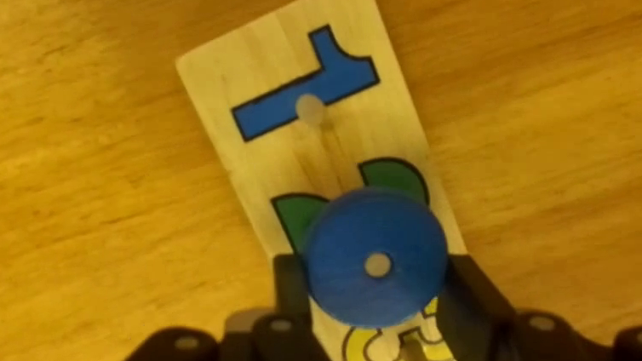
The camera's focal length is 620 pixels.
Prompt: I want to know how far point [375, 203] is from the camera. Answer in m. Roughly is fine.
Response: ~0.16 m.

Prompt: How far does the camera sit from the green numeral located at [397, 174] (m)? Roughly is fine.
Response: ~0.18 m.

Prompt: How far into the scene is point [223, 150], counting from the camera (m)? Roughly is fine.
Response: ~0.18 m.

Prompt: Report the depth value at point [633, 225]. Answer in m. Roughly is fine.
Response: ~0.20 m.

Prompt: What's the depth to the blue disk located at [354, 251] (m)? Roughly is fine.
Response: ~0.16 m.

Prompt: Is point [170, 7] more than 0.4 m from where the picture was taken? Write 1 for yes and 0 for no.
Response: 0

